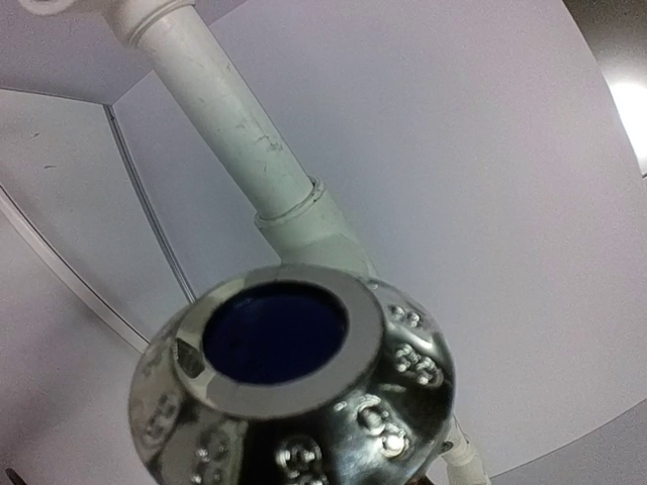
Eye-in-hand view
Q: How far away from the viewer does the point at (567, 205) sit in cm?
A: 51.8
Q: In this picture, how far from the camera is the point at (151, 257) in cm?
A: 59.2
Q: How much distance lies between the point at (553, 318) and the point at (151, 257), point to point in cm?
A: 76.8
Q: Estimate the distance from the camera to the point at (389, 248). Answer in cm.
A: 59.6
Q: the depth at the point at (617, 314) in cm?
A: 52.5
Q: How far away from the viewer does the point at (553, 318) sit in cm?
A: 55.0
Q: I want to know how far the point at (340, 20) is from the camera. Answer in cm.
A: 54.2
